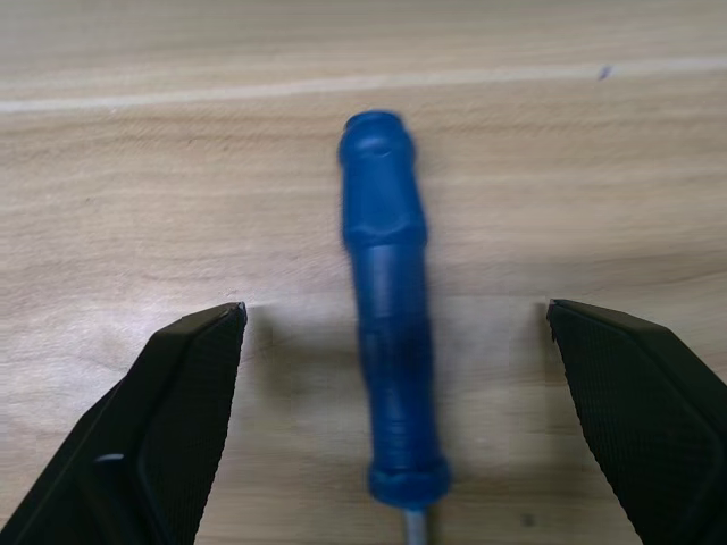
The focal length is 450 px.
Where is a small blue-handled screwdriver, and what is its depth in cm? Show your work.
Pixel: (389, 342)
Edge pixels: (358, 331), (430, 324)
Span in the image = sqrt((430 - 358)^2 + (331 - 324)^2) = 72 px
Actual span: about 1.7 cm
Distance = focal length * actual span / span in the image = 450 * 1.7 / 72 = 10.6 cm
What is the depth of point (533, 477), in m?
0.105
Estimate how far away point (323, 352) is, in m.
0.113
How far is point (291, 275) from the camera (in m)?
0.117
